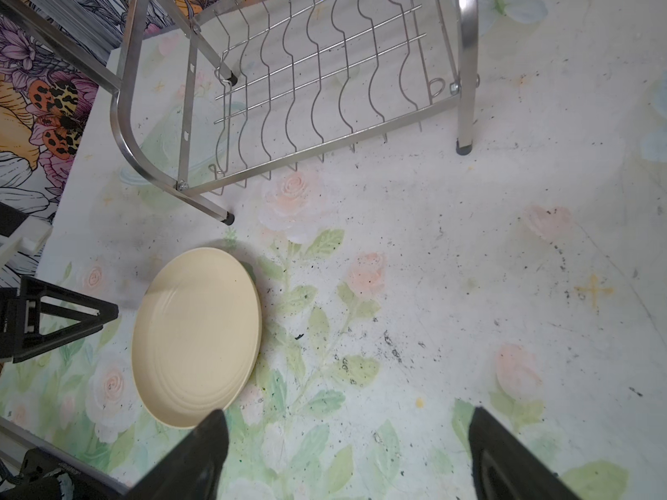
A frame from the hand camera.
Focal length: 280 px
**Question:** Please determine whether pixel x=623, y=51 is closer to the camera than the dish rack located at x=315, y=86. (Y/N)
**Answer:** Y.

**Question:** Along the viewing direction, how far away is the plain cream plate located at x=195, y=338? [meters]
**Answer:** 0.371 meters, roughly.

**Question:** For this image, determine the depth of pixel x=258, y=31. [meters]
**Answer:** Roughly 0.483 meters from the viewpoint.

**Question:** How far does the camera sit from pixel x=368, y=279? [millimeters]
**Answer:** Approximately 299 millimeters.

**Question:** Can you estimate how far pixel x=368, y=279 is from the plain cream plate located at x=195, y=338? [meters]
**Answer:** About 0.241 meters.

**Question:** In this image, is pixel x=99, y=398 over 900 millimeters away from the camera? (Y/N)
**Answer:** N.

